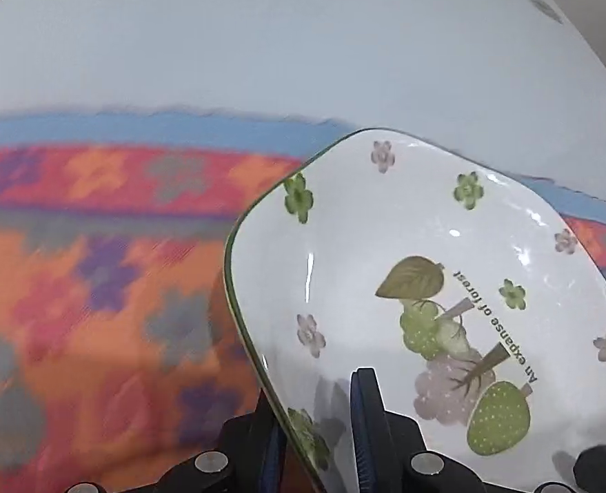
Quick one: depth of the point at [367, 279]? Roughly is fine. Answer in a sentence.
Relative to the camera, the point at [367, 279] sits at a depth of 16 centimeters.
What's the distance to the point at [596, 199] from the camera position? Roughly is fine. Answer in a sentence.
From the lens, the point at [596, 199] is about 29 centimeters away.
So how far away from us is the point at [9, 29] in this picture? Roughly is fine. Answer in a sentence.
The camera depth at the point at [9, 29] is 20 centimeters.
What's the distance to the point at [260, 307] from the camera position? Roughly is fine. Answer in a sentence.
Measured from the camera, the point at [260, 307] is 12 centimeters away.
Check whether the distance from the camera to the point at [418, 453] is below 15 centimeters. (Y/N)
Y
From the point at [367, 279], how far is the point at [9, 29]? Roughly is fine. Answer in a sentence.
From the point at [367, 279] to the point at [9, 29] it is 27 centimeters.
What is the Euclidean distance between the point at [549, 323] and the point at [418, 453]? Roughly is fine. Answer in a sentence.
The actual distance between the point at [549, 323] and the point at [418, 453] is close to 14 centimeters.
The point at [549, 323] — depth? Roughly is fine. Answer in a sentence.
From the lens, the point at [549, 323] is about 17 centimeters away.
